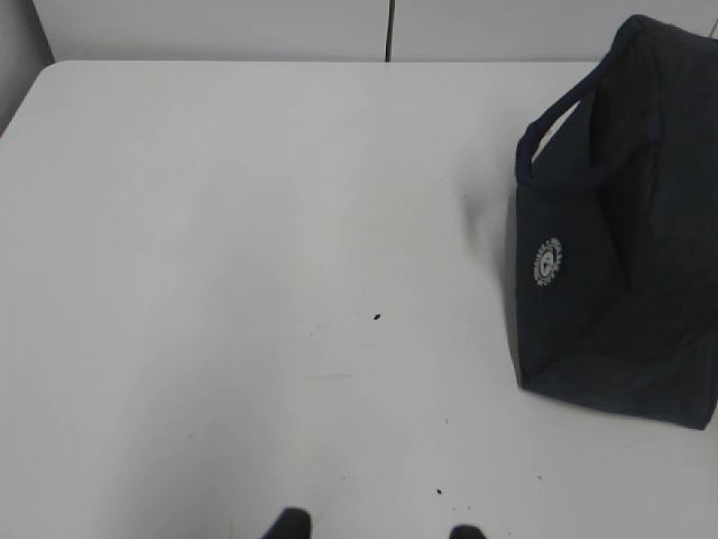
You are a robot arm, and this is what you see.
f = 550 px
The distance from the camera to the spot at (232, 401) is 371 mm.
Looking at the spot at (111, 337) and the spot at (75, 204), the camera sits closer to the spot at (111, 337).
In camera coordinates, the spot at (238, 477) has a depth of 339 mm.
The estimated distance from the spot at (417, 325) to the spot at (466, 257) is 81 mm.
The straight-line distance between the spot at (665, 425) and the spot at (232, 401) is 289 mm.
